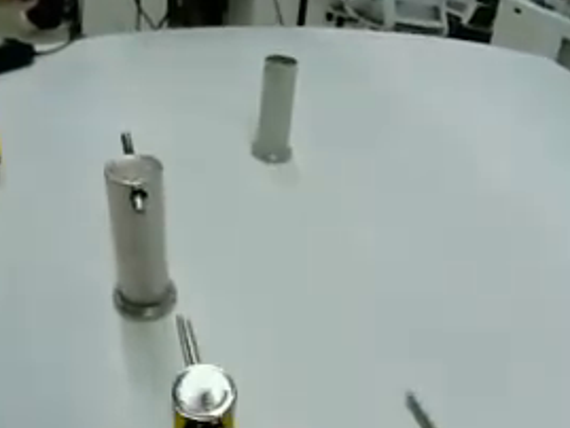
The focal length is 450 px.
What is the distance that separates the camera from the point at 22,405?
0.13 m

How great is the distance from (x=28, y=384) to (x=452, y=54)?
2.252 feet

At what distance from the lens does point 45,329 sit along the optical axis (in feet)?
0.52

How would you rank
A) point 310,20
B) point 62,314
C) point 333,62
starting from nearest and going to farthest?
1. point 62,314
2. point 333,62
3. point 310,20

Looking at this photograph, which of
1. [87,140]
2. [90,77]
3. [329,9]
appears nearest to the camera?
[87,140]

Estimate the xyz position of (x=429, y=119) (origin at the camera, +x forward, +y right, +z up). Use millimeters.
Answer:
(389, 133, 85)

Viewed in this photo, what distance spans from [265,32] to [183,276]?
451 millimetres

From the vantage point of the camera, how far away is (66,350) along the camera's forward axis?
0.497 ft

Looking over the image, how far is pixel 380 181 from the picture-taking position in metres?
0.29

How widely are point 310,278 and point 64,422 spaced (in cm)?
12.3

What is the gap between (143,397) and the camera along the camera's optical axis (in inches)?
5.65

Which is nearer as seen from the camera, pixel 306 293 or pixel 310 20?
pixel 306 293

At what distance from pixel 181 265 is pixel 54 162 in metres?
0.13

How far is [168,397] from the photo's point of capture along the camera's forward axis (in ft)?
0.48

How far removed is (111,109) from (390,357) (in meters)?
0.27

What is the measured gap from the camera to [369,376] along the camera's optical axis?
16.7 centimetres

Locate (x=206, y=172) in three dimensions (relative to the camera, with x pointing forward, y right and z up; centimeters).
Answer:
(26.6, -4.6, 2.5)

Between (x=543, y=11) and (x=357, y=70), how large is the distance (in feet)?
10.45

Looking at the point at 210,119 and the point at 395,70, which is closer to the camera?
the point at 210,119

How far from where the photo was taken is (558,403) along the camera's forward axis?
164 mm

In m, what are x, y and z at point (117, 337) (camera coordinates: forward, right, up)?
(0.162, -0.064, -0.049)

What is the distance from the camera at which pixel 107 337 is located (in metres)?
0.16

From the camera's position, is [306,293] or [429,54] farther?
[429,54]
